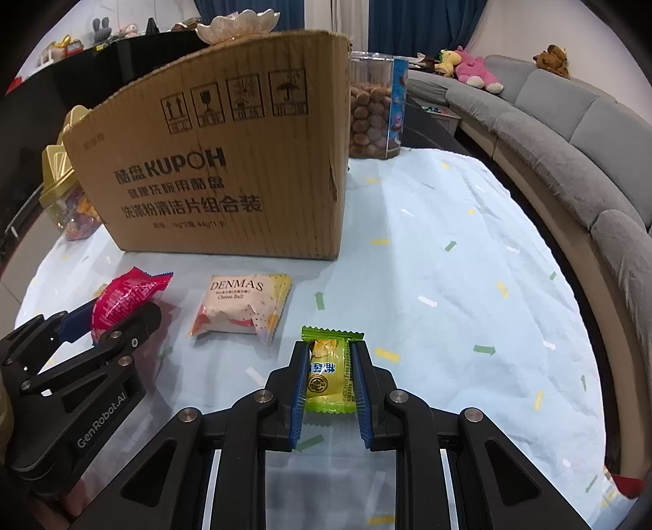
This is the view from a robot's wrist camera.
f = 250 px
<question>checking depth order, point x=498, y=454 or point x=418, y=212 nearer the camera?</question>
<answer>point x=498, y=454</answer>
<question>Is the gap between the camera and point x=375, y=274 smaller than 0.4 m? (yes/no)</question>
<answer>Yes</answer>
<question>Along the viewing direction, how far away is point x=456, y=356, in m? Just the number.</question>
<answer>0.135</answer>
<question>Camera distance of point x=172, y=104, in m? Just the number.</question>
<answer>0.090</answer>
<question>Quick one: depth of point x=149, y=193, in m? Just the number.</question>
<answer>0.140</answer>
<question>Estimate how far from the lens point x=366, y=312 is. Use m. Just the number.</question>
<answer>0.159</answer>
